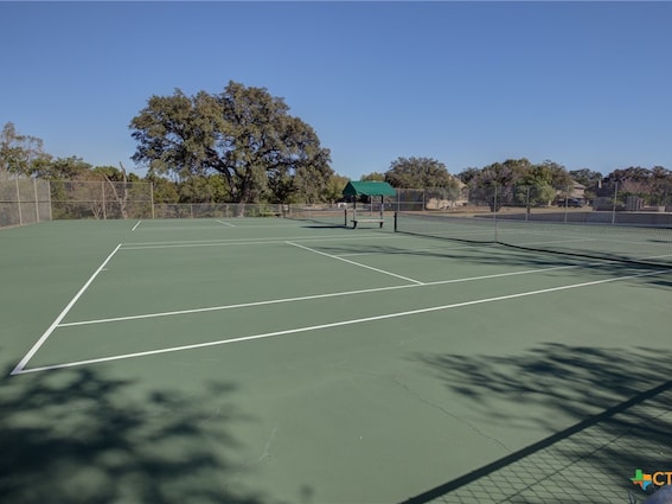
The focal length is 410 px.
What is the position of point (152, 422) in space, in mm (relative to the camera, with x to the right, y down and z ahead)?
(-1555, 1448, 3558)

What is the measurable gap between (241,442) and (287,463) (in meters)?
0.47

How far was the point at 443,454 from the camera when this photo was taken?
307 centimetres

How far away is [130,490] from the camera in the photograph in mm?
2756

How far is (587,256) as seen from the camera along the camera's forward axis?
41.8ft

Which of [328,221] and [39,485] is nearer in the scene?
[39,485]

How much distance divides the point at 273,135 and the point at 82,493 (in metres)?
42.6

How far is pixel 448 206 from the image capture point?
134 ft

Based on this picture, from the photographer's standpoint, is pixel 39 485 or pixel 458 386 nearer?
pixel 39 485

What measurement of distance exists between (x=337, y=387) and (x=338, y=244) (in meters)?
13.1

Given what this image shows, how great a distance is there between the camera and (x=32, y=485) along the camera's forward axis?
112 inches

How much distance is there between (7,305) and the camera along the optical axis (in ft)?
24.5

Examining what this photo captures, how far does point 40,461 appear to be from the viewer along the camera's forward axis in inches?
121

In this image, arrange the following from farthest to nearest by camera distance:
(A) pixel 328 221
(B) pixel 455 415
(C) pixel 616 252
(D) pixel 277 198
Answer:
(D) pixel 277 198
(A) pixel 328 221
(C) pixel 616 252
(B) pixel 455 415

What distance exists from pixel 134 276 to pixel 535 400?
9.23m

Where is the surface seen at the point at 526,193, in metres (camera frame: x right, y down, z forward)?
(14.14, -4.31, 29.84)

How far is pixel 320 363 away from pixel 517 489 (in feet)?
8.29

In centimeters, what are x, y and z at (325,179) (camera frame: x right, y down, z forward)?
(-118, -831, 4728)

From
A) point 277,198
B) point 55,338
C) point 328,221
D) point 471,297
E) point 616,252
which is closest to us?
point 55,338

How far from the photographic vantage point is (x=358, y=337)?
5660 millimetres

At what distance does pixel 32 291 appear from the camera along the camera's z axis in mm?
8598

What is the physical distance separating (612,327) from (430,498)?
4899mm

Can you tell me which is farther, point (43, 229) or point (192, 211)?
point (192, 211)
